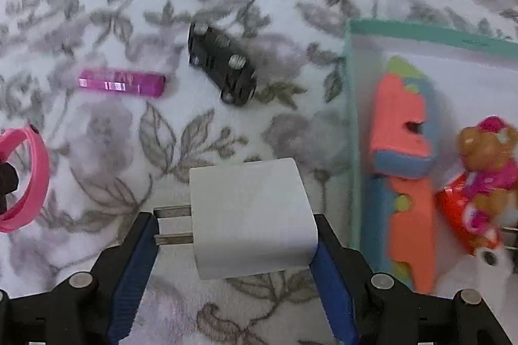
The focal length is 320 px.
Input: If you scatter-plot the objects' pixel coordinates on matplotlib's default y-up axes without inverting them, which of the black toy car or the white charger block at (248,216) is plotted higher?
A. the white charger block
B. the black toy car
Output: A
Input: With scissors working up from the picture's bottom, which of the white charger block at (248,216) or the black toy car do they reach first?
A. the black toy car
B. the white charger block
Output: B
